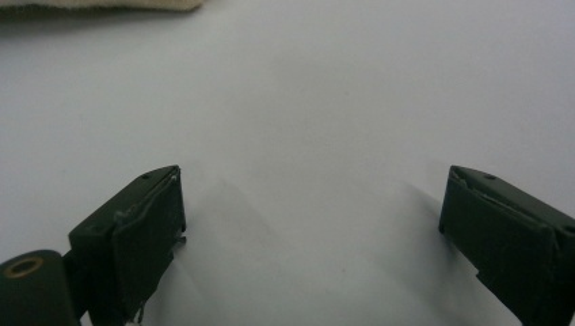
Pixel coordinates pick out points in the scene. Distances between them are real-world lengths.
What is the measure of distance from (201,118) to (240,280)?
2.58 inches

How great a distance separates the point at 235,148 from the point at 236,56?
5.0 cm

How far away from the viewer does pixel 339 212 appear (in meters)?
0.104

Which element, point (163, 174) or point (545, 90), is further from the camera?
point (545, 90)

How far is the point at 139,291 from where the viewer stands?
0.063 metres

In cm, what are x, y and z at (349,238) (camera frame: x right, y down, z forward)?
(2.1, 2.6, 10.0)

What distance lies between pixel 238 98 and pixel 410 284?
0.314 feet

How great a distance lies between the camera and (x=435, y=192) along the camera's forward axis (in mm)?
108

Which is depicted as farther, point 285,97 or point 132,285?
point 285,97

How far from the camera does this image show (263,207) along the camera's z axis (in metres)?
0.105

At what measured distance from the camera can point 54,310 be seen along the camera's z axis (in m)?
0.043

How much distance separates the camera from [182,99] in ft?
0.413

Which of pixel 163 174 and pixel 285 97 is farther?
pixel 285 97

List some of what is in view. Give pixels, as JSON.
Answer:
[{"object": "glove", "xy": [102, 4]}]

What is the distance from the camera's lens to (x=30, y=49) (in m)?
0.140

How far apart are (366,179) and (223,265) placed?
0.059 metres

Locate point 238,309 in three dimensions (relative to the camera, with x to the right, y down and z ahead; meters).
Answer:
(-0.015, 0.045, 0.090)

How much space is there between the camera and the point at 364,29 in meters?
0.147
